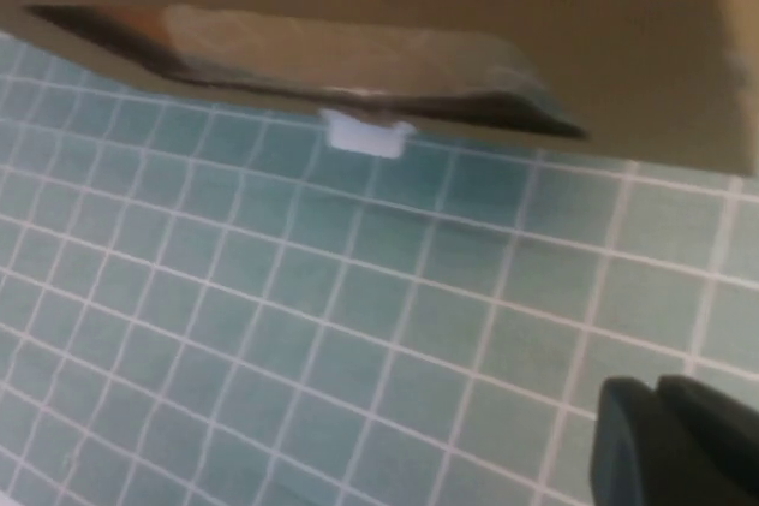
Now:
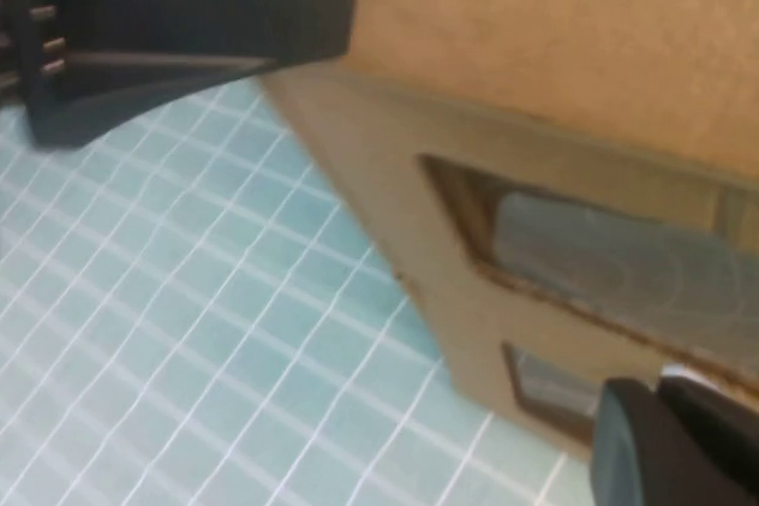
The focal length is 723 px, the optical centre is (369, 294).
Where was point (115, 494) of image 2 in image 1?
[80, 171]
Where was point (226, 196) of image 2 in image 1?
out of view
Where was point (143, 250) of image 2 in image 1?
out of view
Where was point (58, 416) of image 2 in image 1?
[14, 137]
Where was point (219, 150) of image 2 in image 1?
out of view
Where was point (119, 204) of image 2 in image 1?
out of view
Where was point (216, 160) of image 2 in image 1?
out of view
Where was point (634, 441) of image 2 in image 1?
on the gripper
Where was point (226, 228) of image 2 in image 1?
out of view
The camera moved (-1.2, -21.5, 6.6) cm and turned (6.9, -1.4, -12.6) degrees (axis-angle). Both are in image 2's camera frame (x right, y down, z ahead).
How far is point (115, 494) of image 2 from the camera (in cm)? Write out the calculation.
In image 1: (80, 171)
Lens distortion: small
Corrected for the turn = (80, 171) rotated by (-6.9, 1.4, 12.6) degrees = (128, 203)
Parallax in y = 203 − 494 = -291 px
Pixels from centre = 203 − 294 = -91 px
Depth = (focal length × move down − pixels from centre × move ahead) / parallax = (723 × (-21.5) − (-91) × 6.6) / (-291) = (-15544.5 − (-600.6)) / (-291) = -14943.9 / (-291) = 51.4 cm
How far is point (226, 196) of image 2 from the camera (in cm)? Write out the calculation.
In image 1: out of view, so can't triangulate
Depth ≈ 62.9 cm
